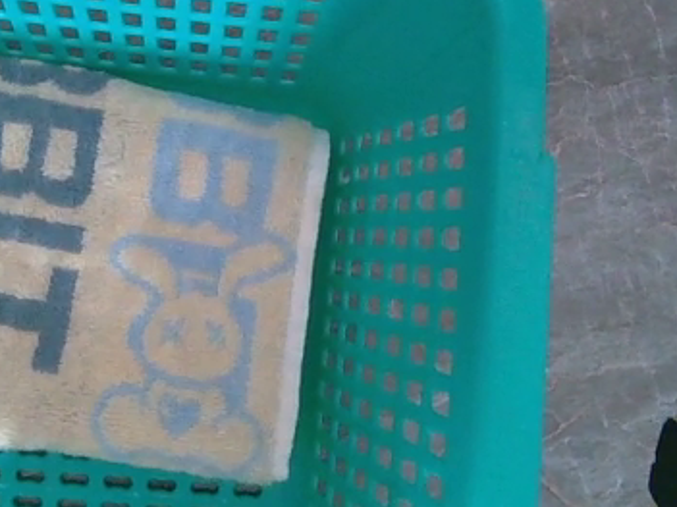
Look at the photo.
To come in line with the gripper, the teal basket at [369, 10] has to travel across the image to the left.
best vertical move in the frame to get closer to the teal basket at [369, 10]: up
